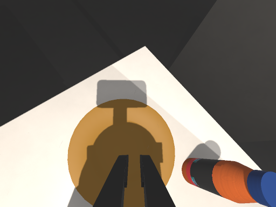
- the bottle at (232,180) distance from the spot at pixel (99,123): 0.193 m
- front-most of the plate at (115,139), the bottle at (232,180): the bottle
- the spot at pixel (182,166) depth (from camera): 0.233 m
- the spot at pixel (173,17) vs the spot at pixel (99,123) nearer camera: the spot at pixel (99,123)
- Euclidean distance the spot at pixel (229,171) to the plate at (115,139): 0.163 m
